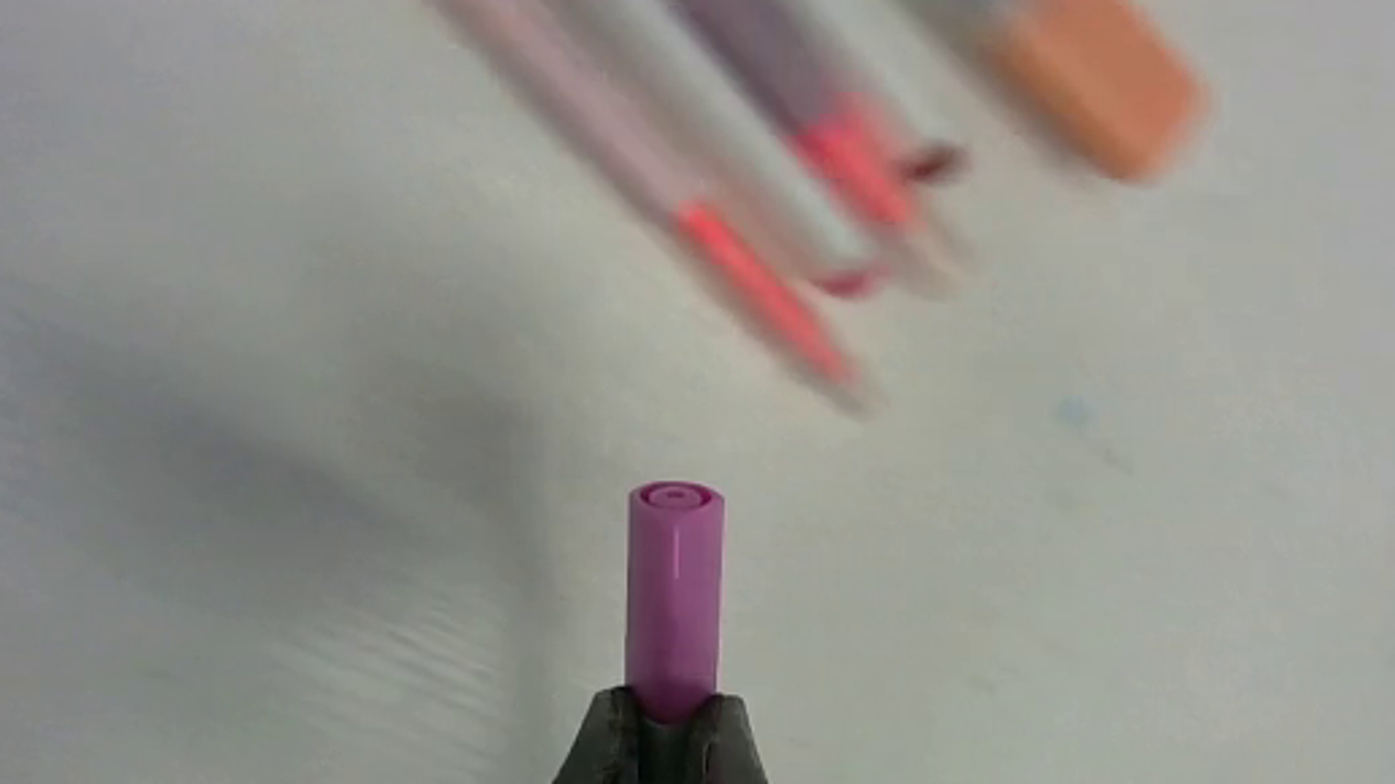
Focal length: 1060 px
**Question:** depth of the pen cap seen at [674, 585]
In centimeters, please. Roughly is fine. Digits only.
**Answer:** 13

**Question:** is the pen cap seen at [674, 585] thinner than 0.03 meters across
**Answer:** yes

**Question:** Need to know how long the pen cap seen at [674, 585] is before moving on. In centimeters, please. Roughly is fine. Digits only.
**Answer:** 3

